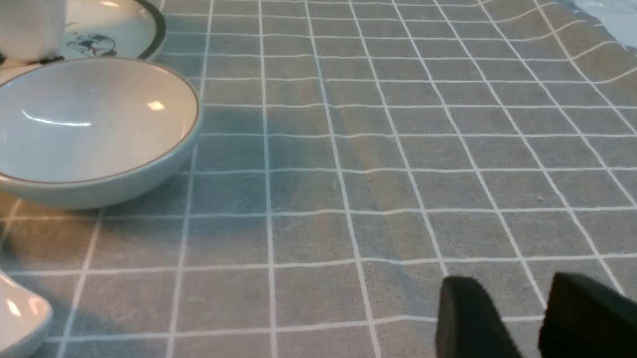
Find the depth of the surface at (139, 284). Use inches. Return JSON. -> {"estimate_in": 10.3}
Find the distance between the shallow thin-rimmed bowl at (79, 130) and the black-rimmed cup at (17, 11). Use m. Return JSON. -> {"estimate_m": 0.110}
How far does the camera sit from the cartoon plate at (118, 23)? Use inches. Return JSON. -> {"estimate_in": 17.9}
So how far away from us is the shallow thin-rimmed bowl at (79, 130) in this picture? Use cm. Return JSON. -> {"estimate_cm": 33.1}
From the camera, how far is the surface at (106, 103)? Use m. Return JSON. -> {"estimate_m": 0.338}
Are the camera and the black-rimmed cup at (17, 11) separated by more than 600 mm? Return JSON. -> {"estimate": false}
